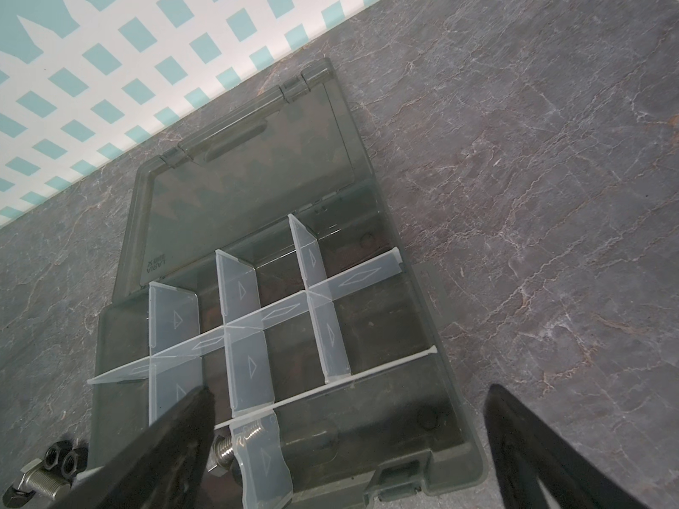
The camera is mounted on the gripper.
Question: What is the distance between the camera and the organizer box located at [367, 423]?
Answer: Approximately 8.8 in

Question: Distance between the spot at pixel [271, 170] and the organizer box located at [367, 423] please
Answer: Approximately 10.4 in

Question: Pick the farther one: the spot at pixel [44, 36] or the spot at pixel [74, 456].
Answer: The spot at pixel [44, 36]

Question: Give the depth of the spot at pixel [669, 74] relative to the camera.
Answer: Approximately 8.6 in

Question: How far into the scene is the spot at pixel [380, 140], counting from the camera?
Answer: Approximately 11.7 in

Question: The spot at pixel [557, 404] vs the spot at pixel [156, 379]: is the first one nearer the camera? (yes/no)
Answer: Yes

